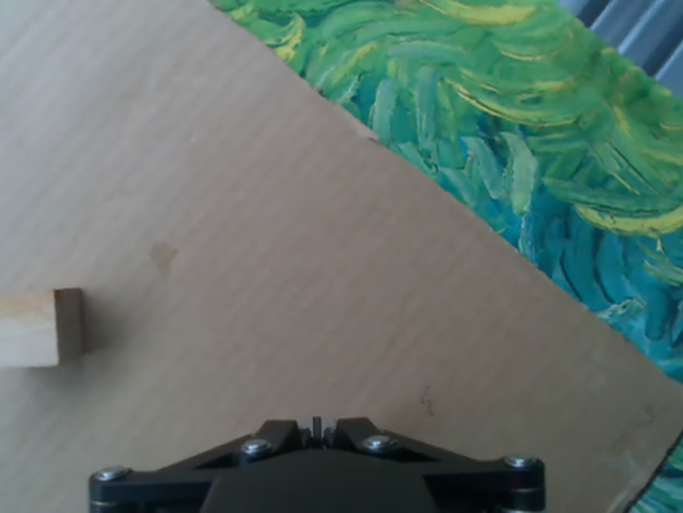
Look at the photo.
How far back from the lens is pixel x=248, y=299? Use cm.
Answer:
about 29.1 centimetres
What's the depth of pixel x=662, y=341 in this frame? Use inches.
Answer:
about 12.2 inches
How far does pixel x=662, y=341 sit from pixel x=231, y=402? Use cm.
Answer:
about 20.4 centimetres
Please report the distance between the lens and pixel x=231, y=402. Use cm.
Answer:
about 28.9 centimetres
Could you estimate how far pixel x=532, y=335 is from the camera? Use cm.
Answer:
about 30.0 centimetres
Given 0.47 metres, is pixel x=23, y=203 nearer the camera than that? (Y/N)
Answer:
Y
